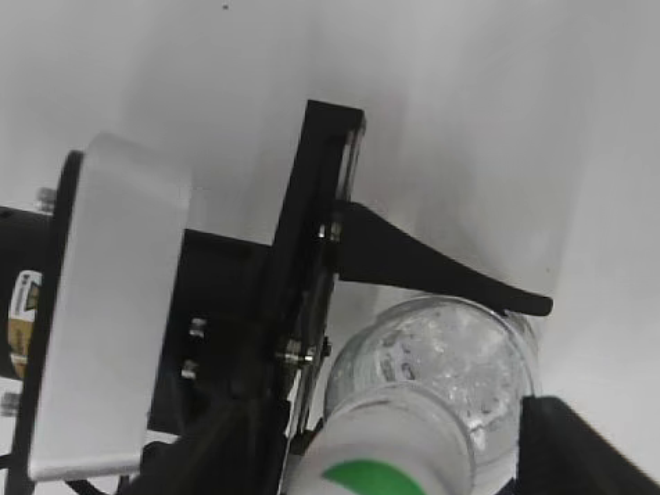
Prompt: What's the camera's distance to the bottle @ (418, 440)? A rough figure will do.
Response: 11 cm

